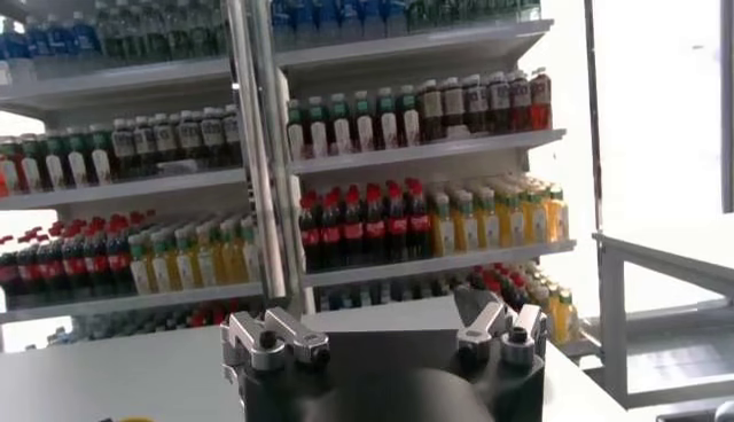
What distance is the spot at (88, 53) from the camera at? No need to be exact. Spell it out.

one hundred twenty-one centimetres

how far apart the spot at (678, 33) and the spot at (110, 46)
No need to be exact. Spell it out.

two hundred twenty centimetres

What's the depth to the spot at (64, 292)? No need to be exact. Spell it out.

one hundred twenty-two centimetres

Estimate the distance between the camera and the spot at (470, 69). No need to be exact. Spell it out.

one hundred forty-nine centimetres

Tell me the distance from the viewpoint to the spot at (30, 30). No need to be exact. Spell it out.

one hundred nineteen centimetres

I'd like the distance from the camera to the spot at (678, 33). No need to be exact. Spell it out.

one hundred sixty-two centimetres

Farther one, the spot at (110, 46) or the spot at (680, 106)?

the spot at (680, 106)

